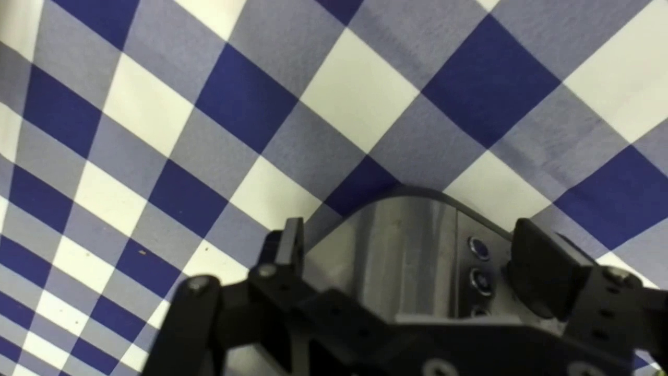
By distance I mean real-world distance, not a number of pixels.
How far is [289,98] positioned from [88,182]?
6.26 inches

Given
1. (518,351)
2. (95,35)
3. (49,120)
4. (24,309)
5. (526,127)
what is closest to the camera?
(518,351)

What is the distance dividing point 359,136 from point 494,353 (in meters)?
0.13

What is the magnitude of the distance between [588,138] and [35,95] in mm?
300

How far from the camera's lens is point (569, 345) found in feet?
0.25

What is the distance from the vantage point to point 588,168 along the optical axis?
0.596 feet

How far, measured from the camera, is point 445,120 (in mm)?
185

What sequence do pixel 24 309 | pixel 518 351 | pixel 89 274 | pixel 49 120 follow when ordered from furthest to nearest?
pixel 24 309 > pixel 89 274 > pixel 49 120 > pixel 518 351

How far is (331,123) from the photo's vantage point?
198 millimetres

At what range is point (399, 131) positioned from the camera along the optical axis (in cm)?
19.2

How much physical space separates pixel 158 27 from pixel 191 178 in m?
0.09

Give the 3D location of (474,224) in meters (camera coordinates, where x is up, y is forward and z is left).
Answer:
(-0.017, 0.193, -0.070)

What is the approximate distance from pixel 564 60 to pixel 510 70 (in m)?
0.02

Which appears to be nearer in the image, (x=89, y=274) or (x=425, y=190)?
(x=425, y=190)

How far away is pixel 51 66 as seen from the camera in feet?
0.70

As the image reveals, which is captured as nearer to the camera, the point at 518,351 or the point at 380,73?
the point at 518,351

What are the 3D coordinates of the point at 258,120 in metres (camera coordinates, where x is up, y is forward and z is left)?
(0.037, 0.205, 0.041)

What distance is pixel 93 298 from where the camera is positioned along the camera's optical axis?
0.33 m

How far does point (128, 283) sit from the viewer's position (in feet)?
1.00

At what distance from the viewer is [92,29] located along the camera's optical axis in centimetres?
19.8

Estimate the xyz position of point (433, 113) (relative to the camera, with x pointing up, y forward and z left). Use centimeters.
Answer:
(3.7, 18.4, -4.7)

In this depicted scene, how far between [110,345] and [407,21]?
1.241ft
